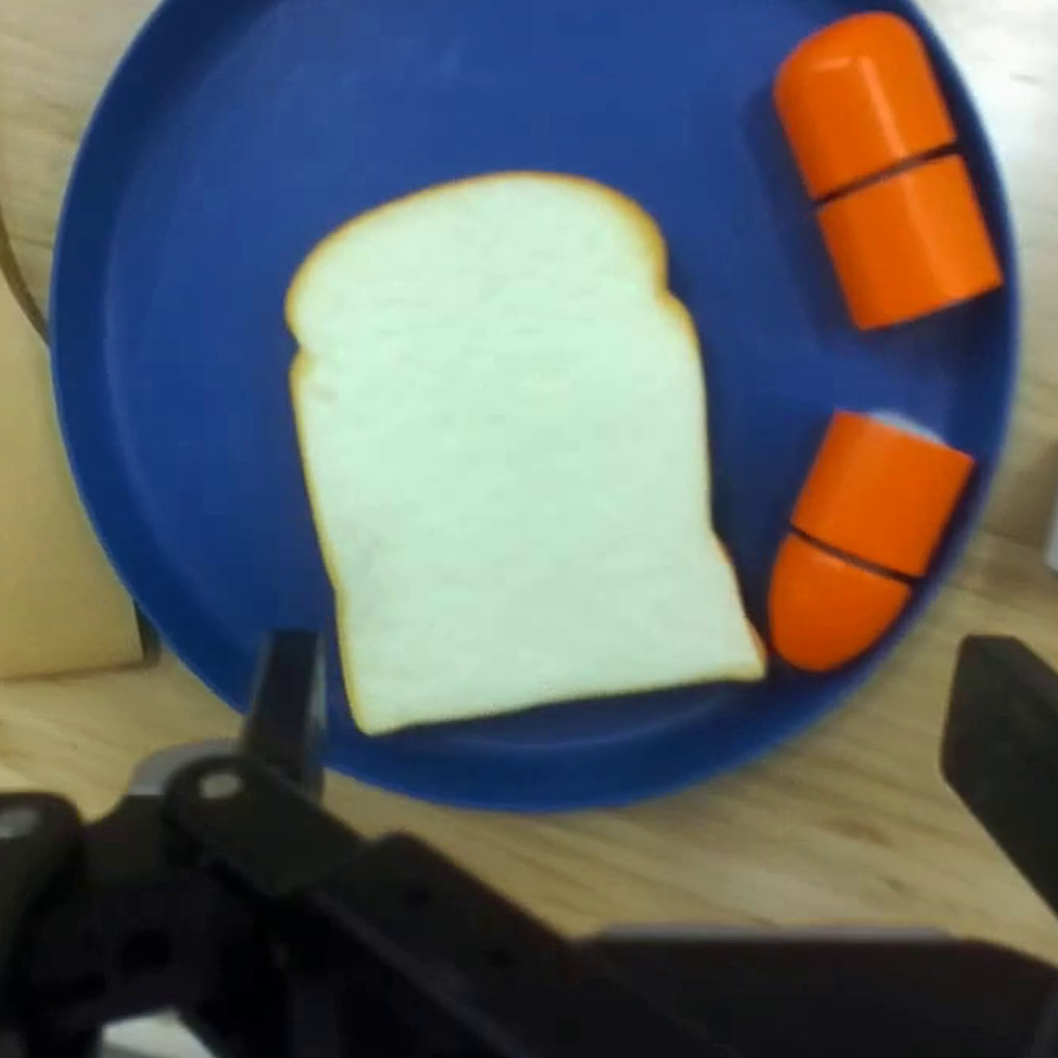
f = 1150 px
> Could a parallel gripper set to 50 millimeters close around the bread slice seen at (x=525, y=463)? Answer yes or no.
No
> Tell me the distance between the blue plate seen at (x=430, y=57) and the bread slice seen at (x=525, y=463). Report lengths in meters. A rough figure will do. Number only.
0.11
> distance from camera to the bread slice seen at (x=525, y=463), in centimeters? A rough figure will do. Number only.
29
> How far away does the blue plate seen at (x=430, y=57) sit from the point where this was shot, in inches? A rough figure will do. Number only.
12
